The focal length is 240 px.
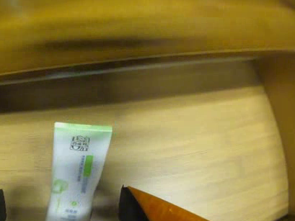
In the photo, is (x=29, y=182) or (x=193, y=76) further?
(x=193, y=76)

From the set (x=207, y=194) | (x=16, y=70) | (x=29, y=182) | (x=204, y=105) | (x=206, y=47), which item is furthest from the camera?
(x=204, y=105)

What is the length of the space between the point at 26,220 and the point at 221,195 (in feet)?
0.615

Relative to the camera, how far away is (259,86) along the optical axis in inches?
11.14

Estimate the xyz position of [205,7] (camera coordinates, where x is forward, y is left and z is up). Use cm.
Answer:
(16.0, -5.0, 8.5)

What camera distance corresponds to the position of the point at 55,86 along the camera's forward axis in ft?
0.799

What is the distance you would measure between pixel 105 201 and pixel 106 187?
0.016 m

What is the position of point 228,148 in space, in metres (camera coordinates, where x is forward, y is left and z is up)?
(0.239, -0.090, -0.045)

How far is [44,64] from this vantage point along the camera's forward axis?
4.62 inches

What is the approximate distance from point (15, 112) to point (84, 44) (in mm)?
147

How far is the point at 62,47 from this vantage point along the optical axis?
12.4 cm

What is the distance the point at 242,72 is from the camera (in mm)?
290

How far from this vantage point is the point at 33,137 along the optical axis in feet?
0.695

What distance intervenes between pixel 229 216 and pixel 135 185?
0.358 feet

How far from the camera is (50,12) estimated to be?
0.138 m

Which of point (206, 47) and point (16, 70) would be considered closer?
point (16, 70)

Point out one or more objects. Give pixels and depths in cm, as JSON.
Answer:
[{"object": "countertop", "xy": [115, 12], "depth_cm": 14.4}]

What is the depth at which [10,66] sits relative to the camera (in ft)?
0.374
